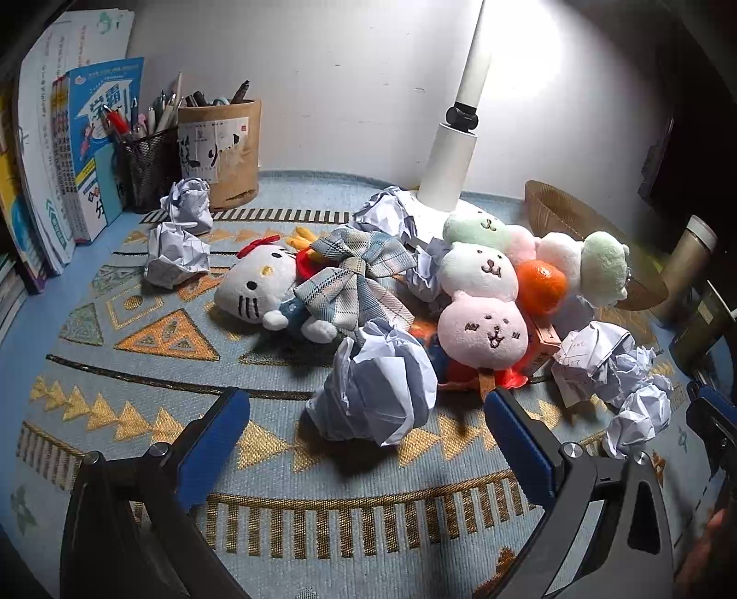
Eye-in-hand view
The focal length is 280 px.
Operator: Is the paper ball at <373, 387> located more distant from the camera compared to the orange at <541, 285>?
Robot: No
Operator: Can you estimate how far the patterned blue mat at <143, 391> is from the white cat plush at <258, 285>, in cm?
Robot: 10.0 centimeters
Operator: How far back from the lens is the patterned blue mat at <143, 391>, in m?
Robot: 0.126 meters
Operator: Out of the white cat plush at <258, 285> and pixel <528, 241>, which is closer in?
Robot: The white cat plush at <258, 285>
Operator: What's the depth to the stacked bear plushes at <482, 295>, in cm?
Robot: 14.9 centimeters
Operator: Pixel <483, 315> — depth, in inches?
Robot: 5.4 inches
